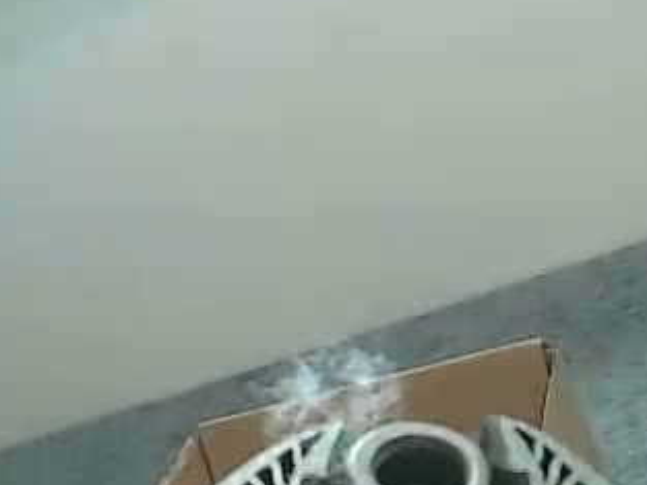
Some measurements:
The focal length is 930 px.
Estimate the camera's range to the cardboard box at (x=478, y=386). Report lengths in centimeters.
32.4cm
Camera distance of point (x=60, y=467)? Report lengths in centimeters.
55.1cm
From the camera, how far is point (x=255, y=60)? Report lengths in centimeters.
46.2cm
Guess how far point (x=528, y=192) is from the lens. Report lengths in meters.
0.458m
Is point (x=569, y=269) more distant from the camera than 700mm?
no
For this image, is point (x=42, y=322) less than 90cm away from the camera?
yes
